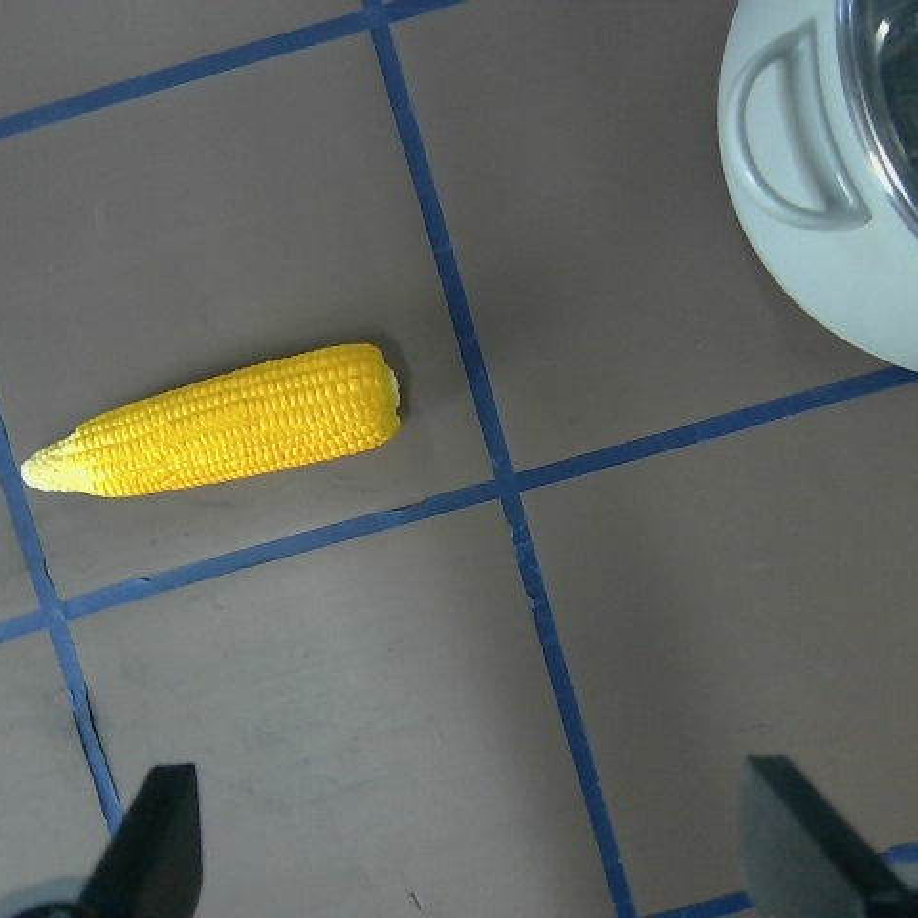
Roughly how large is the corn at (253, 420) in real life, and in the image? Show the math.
True size ~ 18.6 cm
Edges: (21, 473), (396, 388)
Size in the image = sqrt((396 - 21)**2 + (473 - 388)**2) = 385 px
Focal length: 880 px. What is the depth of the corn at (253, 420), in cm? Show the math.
Distance = focal length * true size / size in the image = 880 * 18.6 / 385 = 42.5 cm
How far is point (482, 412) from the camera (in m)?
0.44
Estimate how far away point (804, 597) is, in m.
0.44
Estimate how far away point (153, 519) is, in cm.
45.0
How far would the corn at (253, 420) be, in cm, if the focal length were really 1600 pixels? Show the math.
Distance = focal length * true size / size in the image = 1600 * 18.6 / 385 = 77.3 cm
